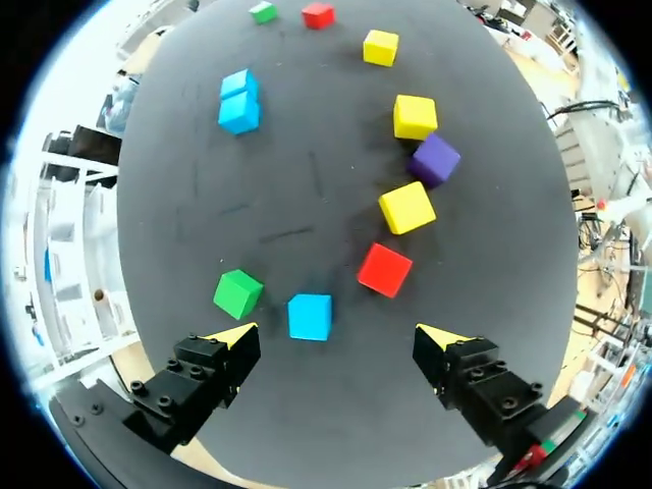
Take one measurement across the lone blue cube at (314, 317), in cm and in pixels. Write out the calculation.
True size: about 3.4 cm
Edges: (287, 317), (331, 317)
Size in the image = 331 - 287 = 44 px
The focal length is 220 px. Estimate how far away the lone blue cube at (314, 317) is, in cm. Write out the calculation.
Depth = focal length * true size / size in the image = 220 * 3.4 / 44 = 17.0 cm
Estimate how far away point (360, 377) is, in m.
0.181
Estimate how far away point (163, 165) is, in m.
0.197
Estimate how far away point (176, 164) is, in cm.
19.4
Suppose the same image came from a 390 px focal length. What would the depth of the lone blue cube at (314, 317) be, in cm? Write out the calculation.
Depth = focal length * true size / size in the image = 390 * 3.4 / 44 = 30.1 cm
